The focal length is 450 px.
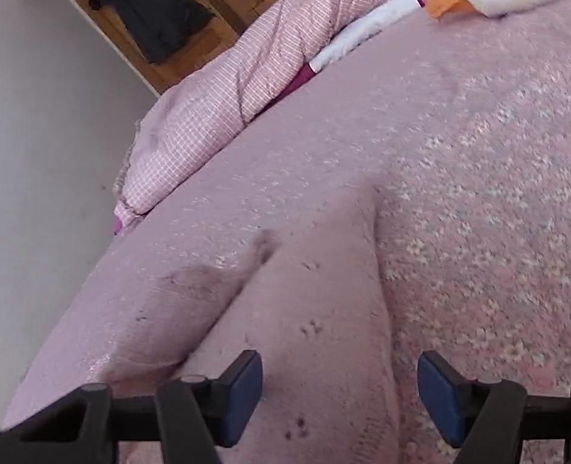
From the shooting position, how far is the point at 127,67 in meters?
3.259

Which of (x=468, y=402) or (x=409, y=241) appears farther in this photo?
(x=409, y=241)

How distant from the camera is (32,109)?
7.819 ft

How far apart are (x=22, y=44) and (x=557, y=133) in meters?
3.191

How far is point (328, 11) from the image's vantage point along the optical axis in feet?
2.978

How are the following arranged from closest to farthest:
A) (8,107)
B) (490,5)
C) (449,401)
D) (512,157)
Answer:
(449,401) → (512,157) → (490,5) → (8,107)

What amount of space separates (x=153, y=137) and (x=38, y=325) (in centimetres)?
130.4

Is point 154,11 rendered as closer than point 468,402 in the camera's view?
No

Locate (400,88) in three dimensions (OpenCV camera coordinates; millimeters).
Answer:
(134, -173, 509)

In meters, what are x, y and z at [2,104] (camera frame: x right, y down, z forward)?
(-1.677, -0.757, 2.203)

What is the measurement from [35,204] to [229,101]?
1703 millimetres

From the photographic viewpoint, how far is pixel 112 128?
288.2 cm

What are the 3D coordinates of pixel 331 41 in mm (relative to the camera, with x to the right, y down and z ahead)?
(94, -430, 954)

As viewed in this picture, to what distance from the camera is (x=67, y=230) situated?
2.281m

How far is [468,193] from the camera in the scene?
0.885ft

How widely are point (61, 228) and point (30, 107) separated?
82.0 centimetres

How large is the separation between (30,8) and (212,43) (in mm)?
1442

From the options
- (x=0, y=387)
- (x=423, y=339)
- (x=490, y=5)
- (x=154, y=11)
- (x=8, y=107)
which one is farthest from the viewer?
(x=154, y=11)

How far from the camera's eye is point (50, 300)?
2027 millimetres

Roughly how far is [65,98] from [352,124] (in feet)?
8.932

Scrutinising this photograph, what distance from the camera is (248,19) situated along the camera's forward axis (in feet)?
9.315

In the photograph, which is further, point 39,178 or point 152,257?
point 39,178

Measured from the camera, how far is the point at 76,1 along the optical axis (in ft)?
9.868
